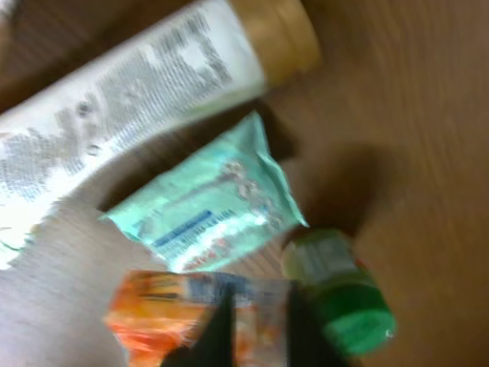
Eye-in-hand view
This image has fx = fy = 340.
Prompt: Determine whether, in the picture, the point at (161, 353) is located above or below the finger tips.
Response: below

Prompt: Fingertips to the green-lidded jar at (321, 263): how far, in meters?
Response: 0.174 m

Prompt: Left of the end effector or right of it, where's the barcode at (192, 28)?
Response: left

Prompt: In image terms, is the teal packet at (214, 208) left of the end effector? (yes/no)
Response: yes

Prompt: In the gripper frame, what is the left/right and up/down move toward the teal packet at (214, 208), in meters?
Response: left by 0.031 m, then down by 0.036 m

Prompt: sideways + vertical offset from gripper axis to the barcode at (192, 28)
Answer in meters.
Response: left by 0.030 m, then up by 0.066 m

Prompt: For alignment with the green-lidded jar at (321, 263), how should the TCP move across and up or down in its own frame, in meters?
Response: right by 0.043 m, then down by 0.101 m

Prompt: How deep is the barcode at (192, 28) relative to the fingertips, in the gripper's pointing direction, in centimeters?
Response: 8.7 cm

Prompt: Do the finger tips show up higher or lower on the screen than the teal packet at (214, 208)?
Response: lower

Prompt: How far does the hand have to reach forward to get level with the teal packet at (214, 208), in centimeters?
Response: 10.8 cm

